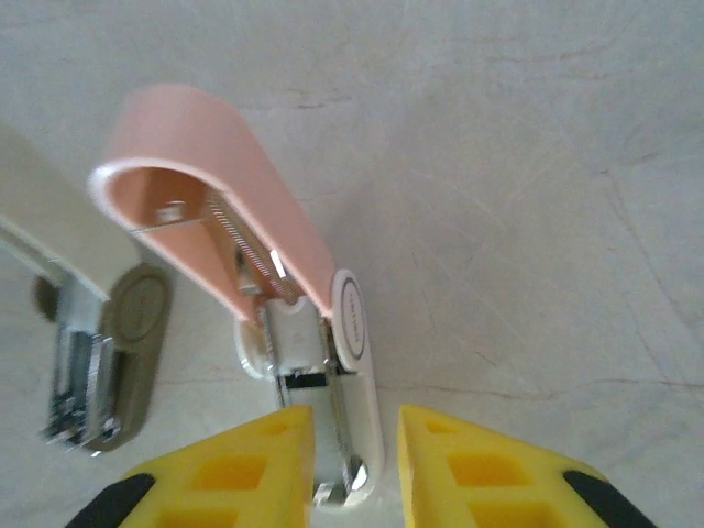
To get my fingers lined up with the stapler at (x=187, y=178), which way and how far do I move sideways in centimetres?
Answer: About 2.6 cm to the left, I think.
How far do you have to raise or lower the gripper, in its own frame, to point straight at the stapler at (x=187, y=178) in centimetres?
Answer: Just 5.5 cm up.
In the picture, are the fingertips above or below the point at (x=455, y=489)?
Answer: The fingertips appear above the point at (x=455, y=489) in the picture.
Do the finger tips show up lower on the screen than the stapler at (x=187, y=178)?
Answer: Yes.
